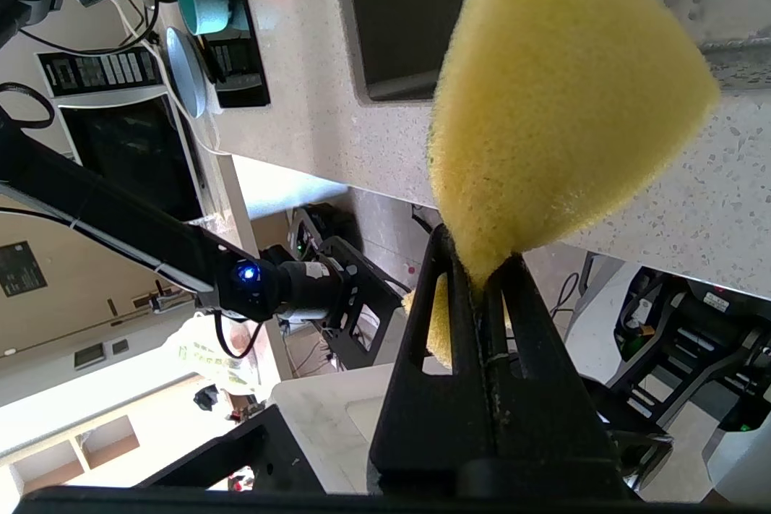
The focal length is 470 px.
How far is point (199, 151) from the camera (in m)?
1.340
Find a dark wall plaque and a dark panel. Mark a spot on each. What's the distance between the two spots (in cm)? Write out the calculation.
Dark wall plaque: pixel (15, 268), depth ≈ 273.2 cm
Dark panel: pixel (98, 66), depth ≈ 114.5 cm
Offset in the image plane ≈ 171.7 cm
Depth offset = 273.2 - 114.5 = 158.7 cm
Straight-line distance = sqrt(offset in the image plane^2 + depth offset^2) = sqrt(171.7^2 + 158.7^2) = 233.8 cm
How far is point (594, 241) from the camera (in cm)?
32.1
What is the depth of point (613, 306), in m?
1.111
